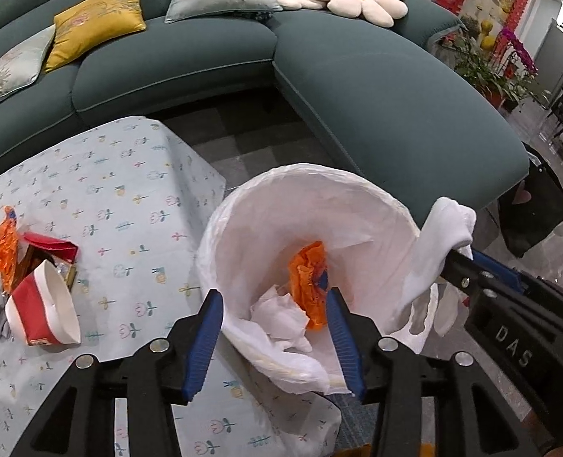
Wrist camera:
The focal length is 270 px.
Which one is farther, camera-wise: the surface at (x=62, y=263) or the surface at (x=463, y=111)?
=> surface at (x=463, y=111)
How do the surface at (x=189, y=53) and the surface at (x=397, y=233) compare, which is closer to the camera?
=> surface at (x=397, y=233)
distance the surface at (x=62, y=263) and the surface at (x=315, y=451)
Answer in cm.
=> 35.5
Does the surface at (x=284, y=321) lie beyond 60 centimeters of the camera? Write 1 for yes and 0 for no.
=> 0
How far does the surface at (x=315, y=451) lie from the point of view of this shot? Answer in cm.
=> 22.0
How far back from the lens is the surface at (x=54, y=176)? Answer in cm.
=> 30.5
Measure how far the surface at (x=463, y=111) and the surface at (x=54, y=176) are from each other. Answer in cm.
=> 98.8
